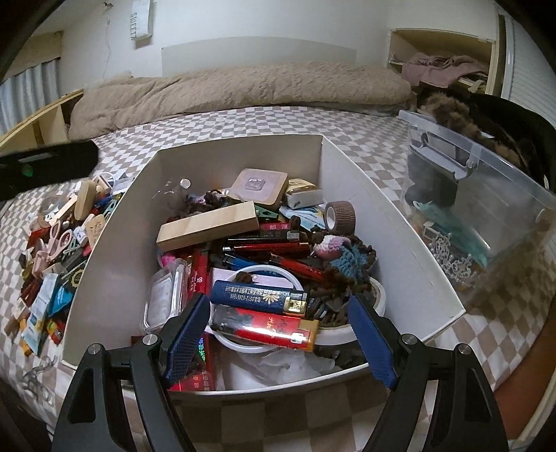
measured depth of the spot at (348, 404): 5.6 inches.
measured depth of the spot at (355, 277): 6.5 inches.
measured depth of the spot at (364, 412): 5.3 inches.
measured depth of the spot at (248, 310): 6.1 inches.
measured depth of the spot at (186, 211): 10.7 inches.
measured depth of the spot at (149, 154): 20.1 inches.
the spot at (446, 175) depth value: 7.7 inches.
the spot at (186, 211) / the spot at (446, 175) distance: 13.4 inches.
